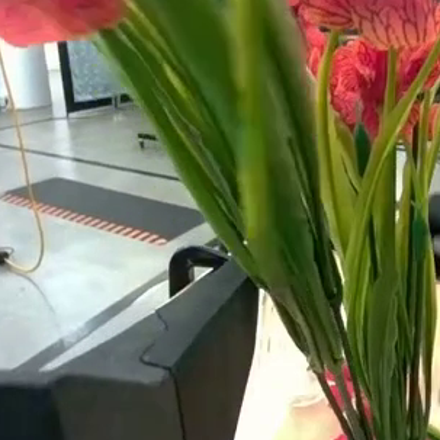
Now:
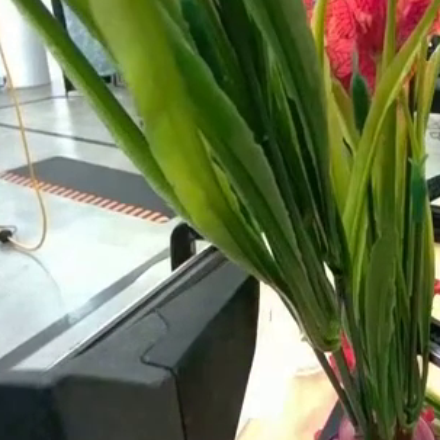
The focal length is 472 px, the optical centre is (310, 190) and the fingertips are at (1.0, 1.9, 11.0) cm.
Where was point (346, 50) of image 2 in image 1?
[352, 100]
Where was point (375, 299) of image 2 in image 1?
[378, 335]
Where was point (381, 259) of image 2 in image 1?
[383, 295]
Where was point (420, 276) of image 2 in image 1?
[422, 311]
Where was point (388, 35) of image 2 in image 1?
[389, 91]
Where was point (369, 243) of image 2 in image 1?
[371, 280]
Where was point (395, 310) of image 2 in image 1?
[397, 344]
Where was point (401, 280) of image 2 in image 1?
[403, 316]
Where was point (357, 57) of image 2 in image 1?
[362, 108]
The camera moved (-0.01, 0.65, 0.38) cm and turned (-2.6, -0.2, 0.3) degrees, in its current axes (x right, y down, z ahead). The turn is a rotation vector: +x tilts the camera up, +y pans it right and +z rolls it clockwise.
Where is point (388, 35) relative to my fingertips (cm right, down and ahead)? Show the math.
In image 1: (389, 91)
Lens distortion: small
Without the rotation = (389, 91) rotated by (2.6, 0.2, -0.3) degrees = (391, 68)
Disparity in y = 68 - 35 = 33 px
Pixels from centre = 68 - 190 = -122 px
Depth = (focal length · move down - pixels from centre · move ahead) / disparity = (472 · 0.65 - (-122) · 0.38) / 33 = (306.8 - (-46.36)) / 33 = 353.16 / 33 = 10.7 cm
Right of the camera = (x - centre x) · depth / focal length = (388 - 310) · 10.7 / 472 = 1.8 cm
Down from the camera = (y - centre y) · depth / focal length = (35 - 190) · 10.7 / 472 = -3.5 cm
From the fingertips = (right, down, depth) - fingertips = (1.8, -3.5, 10.7) - (1.0, 1.9, 11.0) = (0.8, -5.4, -0.3) cm
Would the fingertips close on that exact spot? no
